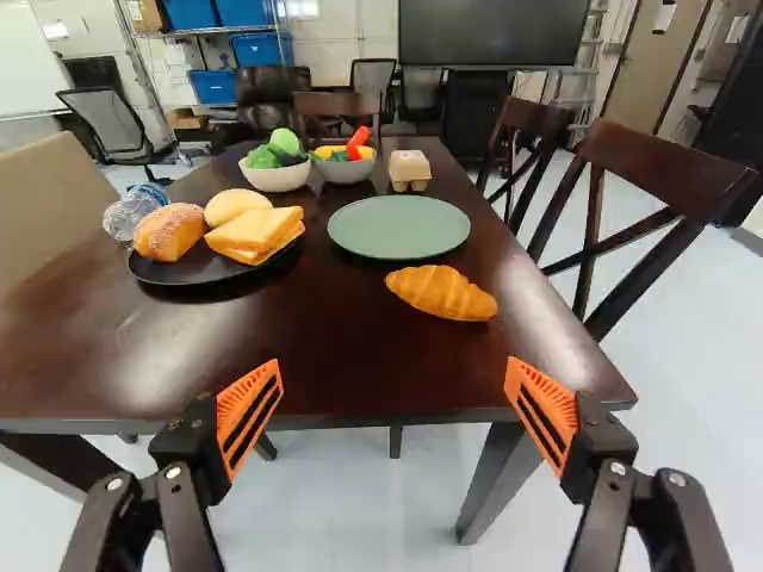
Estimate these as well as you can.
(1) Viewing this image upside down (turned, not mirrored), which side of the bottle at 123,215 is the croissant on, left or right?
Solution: left
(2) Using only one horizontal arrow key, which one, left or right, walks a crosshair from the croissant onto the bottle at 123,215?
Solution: left
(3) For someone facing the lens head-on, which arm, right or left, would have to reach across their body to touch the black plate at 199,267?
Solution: left
